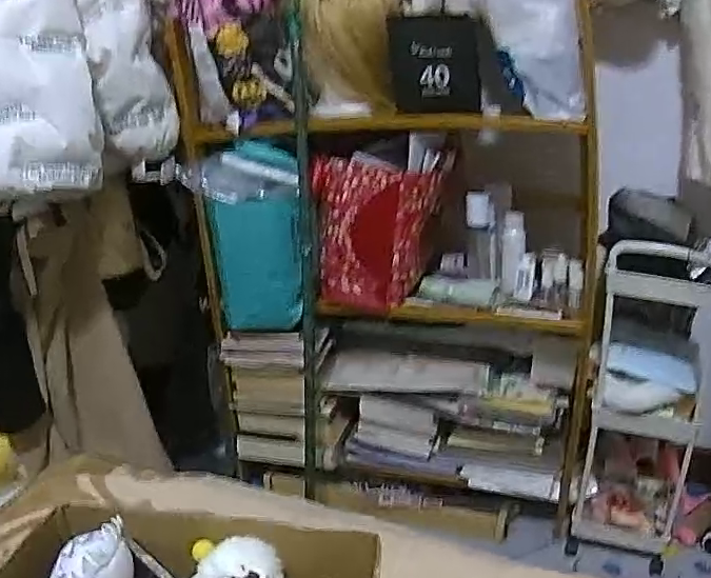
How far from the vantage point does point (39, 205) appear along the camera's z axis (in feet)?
3.41

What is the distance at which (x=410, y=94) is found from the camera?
1031 millimetres

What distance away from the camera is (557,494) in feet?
3.68

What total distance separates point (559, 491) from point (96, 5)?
1155mm

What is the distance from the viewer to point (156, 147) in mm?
1045

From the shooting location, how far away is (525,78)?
97.4 centimetres

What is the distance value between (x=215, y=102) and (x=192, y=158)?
0.356ft

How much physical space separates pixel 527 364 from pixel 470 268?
0.663ft

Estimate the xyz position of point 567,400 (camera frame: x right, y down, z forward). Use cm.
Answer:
(39.2, 18.4, 113.7)

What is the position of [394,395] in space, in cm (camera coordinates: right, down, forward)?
(7.3, 19.2, 118.7)

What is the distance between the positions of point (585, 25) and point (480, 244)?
43.6 centimetres

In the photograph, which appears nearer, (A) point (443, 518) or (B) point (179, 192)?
(A) point (443, 518)

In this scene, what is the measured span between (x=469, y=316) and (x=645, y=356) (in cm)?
31.8

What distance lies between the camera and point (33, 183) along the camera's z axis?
0.84 meters

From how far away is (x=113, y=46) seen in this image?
0.94 meters

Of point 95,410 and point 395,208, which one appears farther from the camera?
point 95,410

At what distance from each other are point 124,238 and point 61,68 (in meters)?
0.41

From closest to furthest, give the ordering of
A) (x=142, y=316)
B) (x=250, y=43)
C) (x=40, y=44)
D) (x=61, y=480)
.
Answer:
(x=61, y=480)
(x=40, y=44)
(x=250, y=43)
(x=142, y=316)

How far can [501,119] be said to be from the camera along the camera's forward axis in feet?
3.24

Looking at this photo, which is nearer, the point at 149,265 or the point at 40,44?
the point at 40,44

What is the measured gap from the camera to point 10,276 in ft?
3.45

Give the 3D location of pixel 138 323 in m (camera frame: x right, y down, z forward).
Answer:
(-0.434, 0.064, 1.260)

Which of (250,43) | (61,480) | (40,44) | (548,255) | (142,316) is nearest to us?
(61,480)
